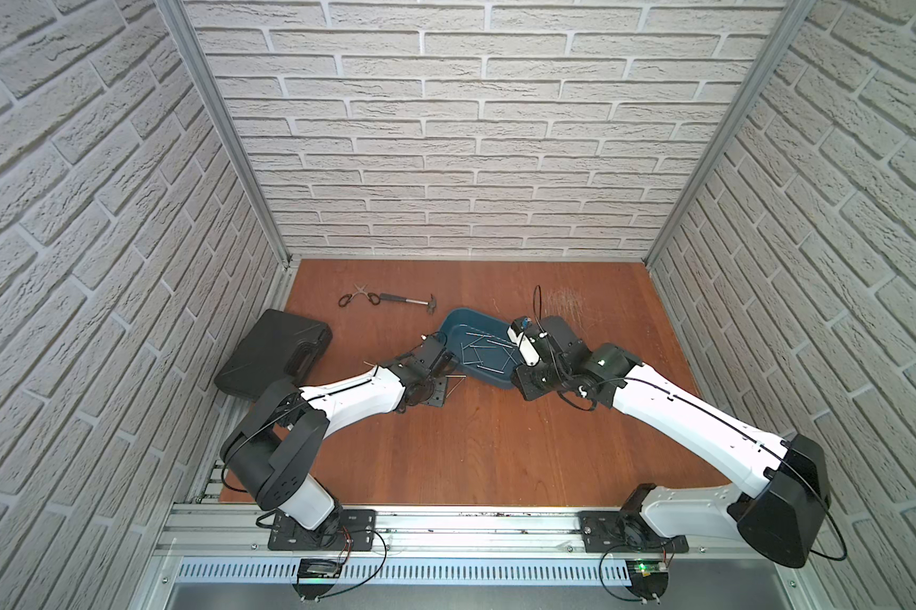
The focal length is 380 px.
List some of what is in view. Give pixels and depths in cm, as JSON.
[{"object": "small black-handled hammer", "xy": [431, 304], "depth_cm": 110.3}, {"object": "aluminium front rail", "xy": [410, 548], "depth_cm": 74.8}, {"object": "black plastic tool case", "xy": [278, 342], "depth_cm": 96.5}, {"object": "black-handled scissors", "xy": [345, 300], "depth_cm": 112.0}, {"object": "teal plastic storage box", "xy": [485, 347], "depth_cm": 102.2}]
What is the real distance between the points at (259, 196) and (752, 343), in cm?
127.7
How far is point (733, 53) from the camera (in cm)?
81.0
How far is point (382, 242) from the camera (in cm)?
122.7
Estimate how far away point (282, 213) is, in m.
1.137
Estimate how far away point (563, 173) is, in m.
1.039
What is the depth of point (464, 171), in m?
1.034
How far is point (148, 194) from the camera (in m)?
0.696
